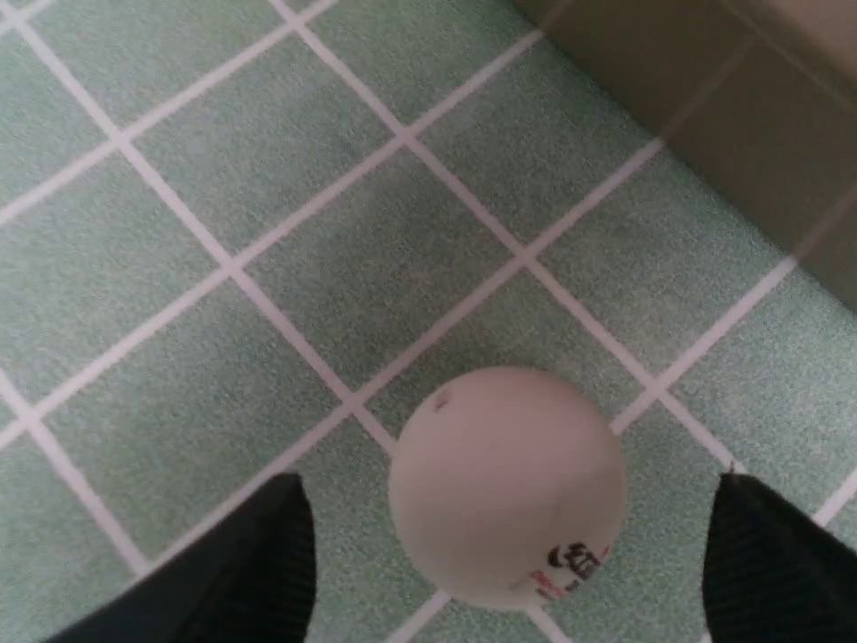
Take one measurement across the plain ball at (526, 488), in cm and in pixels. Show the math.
Actual span ≈ 4.0 cm
Opposite edges: (389, 488), (625, 488)
Apparent span = 625 − 389 = 236 px
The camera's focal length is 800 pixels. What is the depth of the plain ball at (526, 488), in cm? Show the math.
Depth = focal length × actual span ÷ apparent span = 800 × 4.0 ÷ 236 = 13.6 cm
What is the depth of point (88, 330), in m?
0.173
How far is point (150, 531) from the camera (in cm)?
15.9
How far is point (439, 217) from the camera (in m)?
0.185
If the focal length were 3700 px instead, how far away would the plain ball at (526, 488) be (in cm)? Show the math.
Depth = focal length × actual span ÷ apparent span = 3700 × 4.0 ÷ 236 = 62.7 cm
